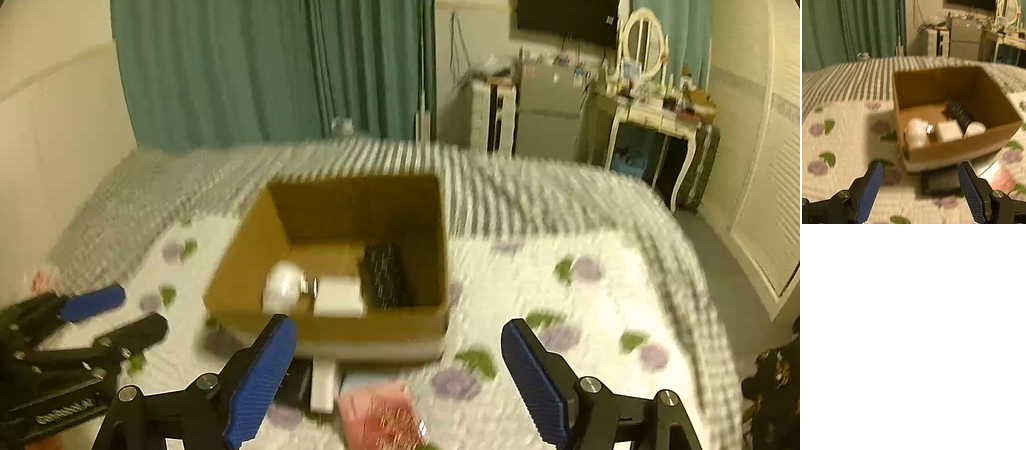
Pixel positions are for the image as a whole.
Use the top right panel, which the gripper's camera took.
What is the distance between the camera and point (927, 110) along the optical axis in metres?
0.382

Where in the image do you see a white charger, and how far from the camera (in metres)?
[948,131], 0.307 metres

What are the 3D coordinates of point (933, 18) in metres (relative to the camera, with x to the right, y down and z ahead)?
(0.226, -1.170, 1.645)

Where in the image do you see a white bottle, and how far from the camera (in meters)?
[916,131], 0.296 meters

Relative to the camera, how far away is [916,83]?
0.344 meters

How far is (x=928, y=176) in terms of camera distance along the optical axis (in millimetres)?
247

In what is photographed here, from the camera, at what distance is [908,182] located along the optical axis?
0.260m

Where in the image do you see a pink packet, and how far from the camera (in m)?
(1002, 177), 0.238 m

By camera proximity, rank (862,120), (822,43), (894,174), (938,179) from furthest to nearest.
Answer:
1. (822,43)
2. (862,120)
3. (894,174)
4. (938,179)

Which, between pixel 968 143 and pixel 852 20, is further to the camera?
pixel 852 20

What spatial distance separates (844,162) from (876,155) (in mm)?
66

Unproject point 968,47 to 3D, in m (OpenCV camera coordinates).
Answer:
(0.694, -0.843, 1.785)

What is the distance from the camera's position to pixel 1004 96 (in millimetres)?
274

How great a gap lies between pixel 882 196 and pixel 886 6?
225.8 centimetres

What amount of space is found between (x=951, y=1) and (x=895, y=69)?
1.860 m

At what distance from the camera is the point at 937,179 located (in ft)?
0.792

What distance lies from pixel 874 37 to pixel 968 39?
1294 mm

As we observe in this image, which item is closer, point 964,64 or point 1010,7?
point 964,64

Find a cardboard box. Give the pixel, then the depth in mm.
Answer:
(985, 146), 237 mm

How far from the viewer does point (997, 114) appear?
1.000ft

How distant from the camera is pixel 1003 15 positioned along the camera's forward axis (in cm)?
166.0
